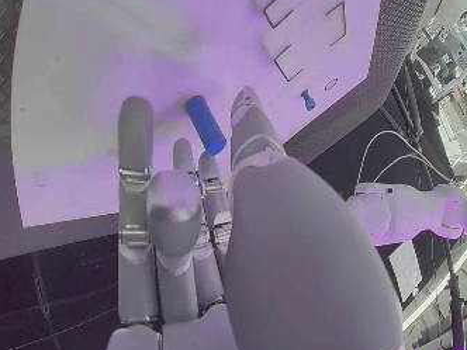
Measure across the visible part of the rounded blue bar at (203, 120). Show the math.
Actual size: about 4.3 cm
Edge pixels: (192, 97), (219, 151)
Size in the image = sqrt((219 - 192)^2 + (151 - 97)^2) = 60 px
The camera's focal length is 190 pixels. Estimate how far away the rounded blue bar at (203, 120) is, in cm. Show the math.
Distance = focal length * actual size / size in the image = 190 * 4.3 / 60 = 13.6 cm
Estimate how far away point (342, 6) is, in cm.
11.3
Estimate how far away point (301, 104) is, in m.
0.265
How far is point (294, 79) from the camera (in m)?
0.195
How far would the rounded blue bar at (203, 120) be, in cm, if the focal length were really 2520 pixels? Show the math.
Distance = focal length * actual size / size in the image = 2520 * 4.3 / 60 = 180.6 cm
